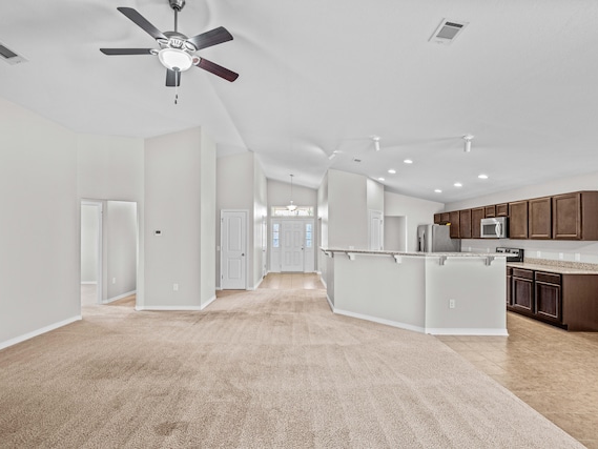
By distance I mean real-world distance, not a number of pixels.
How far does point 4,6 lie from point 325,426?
407cm

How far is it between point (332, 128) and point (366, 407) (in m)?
3.89

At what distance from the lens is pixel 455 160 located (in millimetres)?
5791

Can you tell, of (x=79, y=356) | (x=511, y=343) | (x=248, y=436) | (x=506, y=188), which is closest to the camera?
(x=248, y=436)

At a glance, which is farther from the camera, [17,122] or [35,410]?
[17,122]

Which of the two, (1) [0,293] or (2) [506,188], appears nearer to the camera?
(1) [0,293]

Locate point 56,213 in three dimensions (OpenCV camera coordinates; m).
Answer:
(-3.56, -0.15, 5.02)

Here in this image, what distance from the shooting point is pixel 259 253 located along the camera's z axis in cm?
966

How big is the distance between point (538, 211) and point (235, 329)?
17.5 feet

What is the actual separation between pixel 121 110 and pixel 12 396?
151 inches

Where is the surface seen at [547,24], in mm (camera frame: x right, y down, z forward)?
(1631, -1314, 2309)

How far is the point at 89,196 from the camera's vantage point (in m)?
5.85

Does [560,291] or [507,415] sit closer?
[507,415]

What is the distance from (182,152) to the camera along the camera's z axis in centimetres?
620

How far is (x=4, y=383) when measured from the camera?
3.16 metres

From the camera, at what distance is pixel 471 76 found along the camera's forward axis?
3.11 metres

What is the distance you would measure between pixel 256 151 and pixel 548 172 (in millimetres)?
5772

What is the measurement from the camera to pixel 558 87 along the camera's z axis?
9.95 feet

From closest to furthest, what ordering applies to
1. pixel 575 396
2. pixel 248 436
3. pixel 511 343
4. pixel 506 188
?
pixel 248 436
pixel 575 396
pixel 511 343
pixel 506 188

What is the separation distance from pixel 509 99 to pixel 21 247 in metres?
5.89

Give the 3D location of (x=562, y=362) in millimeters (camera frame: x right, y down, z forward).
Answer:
(2917, 1523, 3886)

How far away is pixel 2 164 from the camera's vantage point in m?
4.12

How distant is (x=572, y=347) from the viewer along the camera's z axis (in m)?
4.38
